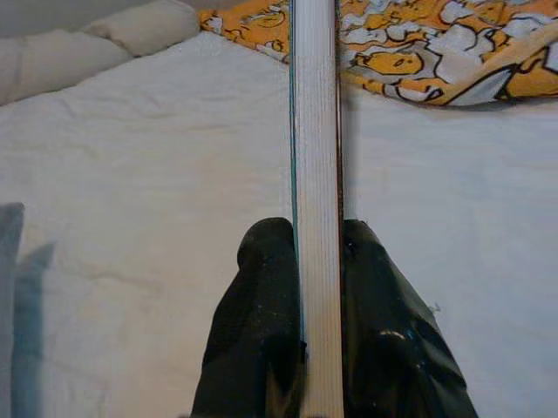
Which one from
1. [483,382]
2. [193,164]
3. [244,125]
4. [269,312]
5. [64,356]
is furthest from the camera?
[244,125]

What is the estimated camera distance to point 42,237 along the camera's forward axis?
1.443ft

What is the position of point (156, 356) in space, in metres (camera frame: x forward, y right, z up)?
(0.287, -0.101, -0.117)

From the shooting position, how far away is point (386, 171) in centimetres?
43.3

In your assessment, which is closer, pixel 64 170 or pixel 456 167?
pixel 456 167

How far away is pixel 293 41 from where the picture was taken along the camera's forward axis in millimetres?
82

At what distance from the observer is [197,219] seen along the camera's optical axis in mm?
422

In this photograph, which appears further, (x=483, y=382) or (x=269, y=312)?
(x=483, y=382)

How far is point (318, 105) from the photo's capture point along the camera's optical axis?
0.078 m

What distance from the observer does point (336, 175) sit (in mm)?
74

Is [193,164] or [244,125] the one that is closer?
[193,164]

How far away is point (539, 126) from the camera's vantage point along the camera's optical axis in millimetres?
445

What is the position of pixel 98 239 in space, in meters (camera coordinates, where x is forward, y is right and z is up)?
(0.420, -0.216, -0.032)

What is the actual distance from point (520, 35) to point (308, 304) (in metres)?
0.742

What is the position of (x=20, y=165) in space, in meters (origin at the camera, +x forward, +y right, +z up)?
(0.601, -0.443, 0.078)

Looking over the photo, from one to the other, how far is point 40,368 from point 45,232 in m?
0.207

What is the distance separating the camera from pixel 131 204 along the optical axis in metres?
0.466

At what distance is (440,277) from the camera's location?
12.38 inches

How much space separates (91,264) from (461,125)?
488mm

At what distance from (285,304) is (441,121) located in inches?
19.73

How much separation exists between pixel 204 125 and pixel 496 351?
51.0 cm

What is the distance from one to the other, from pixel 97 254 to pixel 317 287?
396 mm

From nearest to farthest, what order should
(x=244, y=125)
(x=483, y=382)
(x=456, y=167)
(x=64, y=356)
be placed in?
(x=483, y=382) < (x=64, y=356) < (x=456, y=167) < (x=244, y=125)
